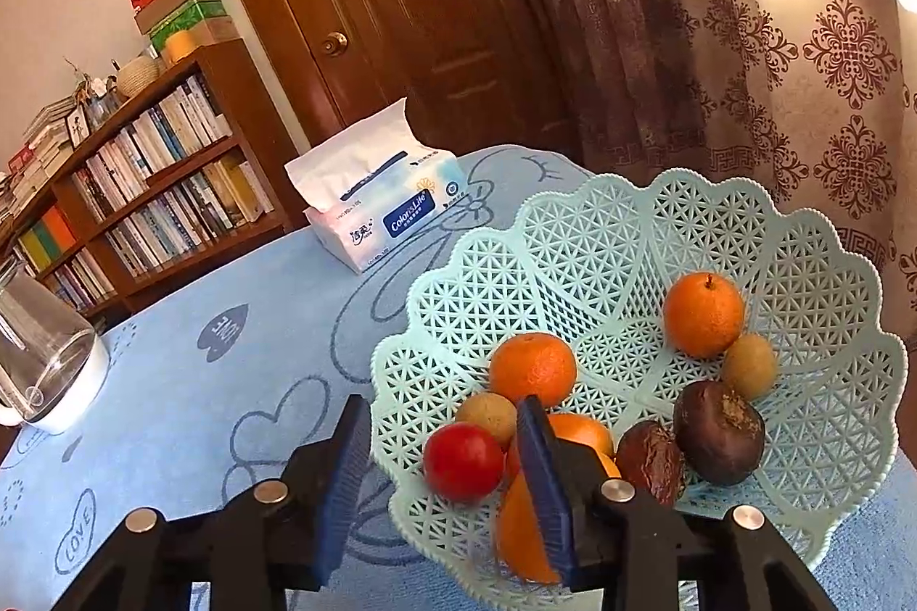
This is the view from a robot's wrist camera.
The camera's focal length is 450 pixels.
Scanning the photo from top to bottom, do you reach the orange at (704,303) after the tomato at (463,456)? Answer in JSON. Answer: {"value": "no"}
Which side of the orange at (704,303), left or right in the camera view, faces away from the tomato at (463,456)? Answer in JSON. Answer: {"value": "right"}
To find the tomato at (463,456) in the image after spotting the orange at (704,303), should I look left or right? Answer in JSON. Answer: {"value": "left"}
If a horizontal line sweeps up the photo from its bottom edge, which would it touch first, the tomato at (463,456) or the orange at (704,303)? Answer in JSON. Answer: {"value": "the tomato"}
